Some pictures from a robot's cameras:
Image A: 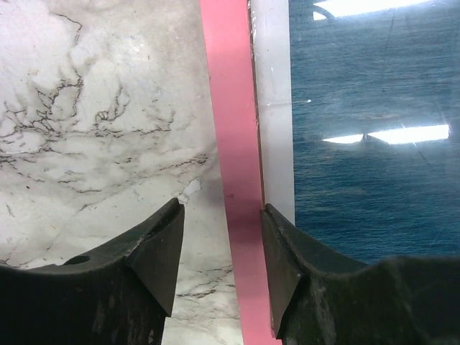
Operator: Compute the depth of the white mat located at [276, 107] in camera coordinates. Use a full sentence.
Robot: The range from the camera to the white mat located at [276, 107] is 139 mm.
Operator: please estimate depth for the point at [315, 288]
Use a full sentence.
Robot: Measured from the camera, the point at [315, 288] is 49 mm away.
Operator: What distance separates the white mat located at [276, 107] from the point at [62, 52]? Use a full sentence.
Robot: Measured point to point, the white mat located at [276, 107] and the point at [62, 52] are 120 mm apart.
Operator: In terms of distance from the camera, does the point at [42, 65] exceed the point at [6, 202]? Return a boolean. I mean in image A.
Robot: false
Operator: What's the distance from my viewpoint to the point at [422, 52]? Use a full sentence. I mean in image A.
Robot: From where the picture was taken, the point at [422, 52] is about 122 mm away.
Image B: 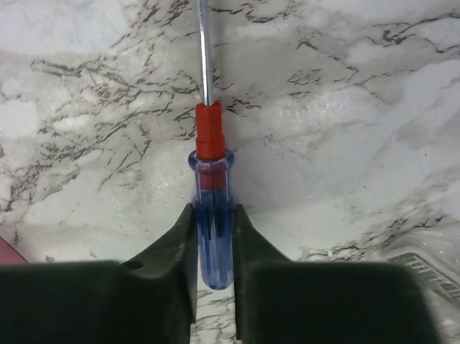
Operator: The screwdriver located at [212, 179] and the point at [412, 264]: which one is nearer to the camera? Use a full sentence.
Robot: Of the screwdriver located at [212, 179] and the point at [412, 264], the lower depth value goes to the screwdriver located at [212, 179].
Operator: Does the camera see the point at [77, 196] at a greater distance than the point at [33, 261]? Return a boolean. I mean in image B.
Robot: false
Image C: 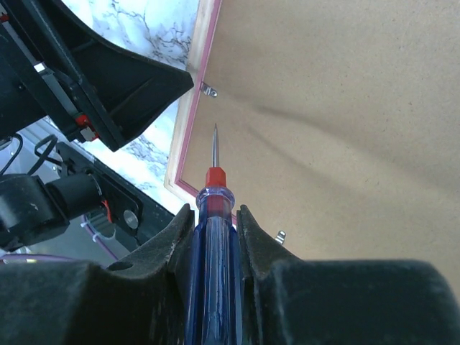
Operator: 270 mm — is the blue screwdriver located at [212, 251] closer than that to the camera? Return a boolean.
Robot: true
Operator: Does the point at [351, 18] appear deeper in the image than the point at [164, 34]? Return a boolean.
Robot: false
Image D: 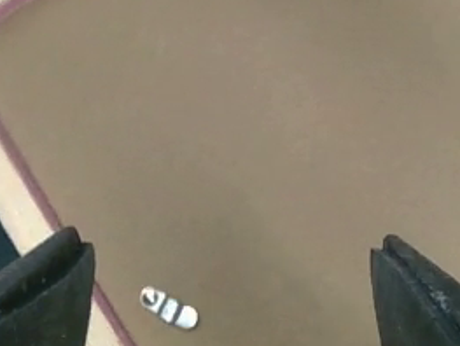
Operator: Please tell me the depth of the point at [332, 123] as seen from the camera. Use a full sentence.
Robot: The image puts the point at [332, 123] at a depth of 252 mm.
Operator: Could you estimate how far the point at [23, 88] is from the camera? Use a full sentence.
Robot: Measured from the camera, the point at [23, 88] is 263 mm away.
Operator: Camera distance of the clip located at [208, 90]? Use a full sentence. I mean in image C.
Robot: The clip located at [208, 90] lies at roughly 259 mm from the camera.
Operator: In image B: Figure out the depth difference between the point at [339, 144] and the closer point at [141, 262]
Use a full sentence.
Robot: Measured from the camera, the point at [339, 144] sits behind the point at [141, 262] by 58 mm.
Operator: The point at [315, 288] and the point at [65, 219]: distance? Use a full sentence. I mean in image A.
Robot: The distance from the point at [315, 288] to the point at [65, 219] is 196 mm.
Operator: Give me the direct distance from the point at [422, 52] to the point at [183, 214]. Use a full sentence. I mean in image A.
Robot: The vector from the point at [422, 52] to the point at [183, 214] has a length of 136 mm.
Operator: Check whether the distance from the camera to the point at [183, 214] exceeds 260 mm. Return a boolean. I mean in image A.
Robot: false
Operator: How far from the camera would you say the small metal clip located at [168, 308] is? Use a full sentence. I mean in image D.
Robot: The estimated depth of the small metal clip located at [168, 308] from the camera is 243 mm.
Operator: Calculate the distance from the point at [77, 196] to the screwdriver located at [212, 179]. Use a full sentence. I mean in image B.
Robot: The distance from the point at [77, 196] to the screwdriver located at [212, 179] is 79 mm.
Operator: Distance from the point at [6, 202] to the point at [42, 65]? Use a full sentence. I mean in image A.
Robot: The distance separating the point at [42, 65] and the point at [6, 202] is roughly 105 mm.
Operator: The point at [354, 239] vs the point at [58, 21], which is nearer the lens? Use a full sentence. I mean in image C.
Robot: Of the two, the point at [354, 239] and the point at [58, 21], the one nearest the camera is the point at [58, 21].
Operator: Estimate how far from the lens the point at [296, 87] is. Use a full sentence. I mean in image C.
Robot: The range from the camera to the point at [296, 87] is 216 mm.
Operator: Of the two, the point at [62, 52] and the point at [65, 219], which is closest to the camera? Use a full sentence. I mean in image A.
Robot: Of the point at [65, 219] and the point at [62, 52], the one nearer the lens is the point at [62, 52].
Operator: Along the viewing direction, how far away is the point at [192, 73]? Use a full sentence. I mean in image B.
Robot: The distance from the camera to the point at [192, 73] comes out to 119 mm.
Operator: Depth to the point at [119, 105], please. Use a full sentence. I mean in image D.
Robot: In camera coordinates, the point at [119, 105] has a depth of 259 mm.
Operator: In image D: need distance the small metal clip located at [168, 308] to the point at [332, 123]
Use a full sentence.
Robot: As the crow flies, the small metal clip located at [168, 308] to the point at [332, 123] is 89 mm.
